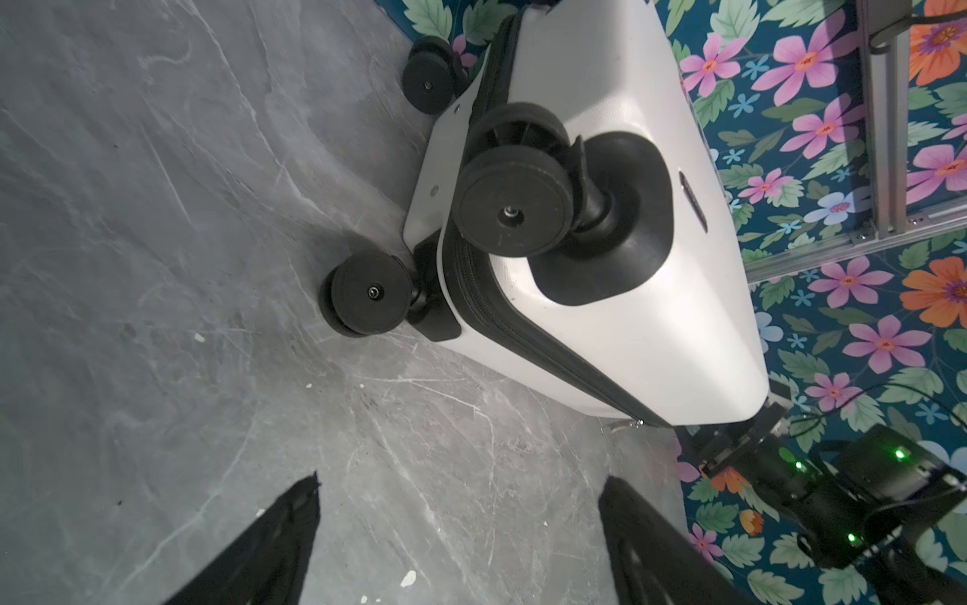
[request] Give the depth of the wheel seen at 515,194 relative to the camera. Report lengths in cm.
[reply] Roughly 15.2 cm from the viewpoint.
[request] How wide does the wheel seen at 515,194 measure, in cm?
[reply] It's about 5.4 cm across.
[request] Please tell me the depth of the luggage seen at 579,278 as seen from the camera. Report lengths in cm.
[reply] Looks like 18.8 cm.
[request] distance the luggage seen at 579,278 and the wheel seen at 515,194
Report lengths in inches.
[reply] Looks like 2.5 in.
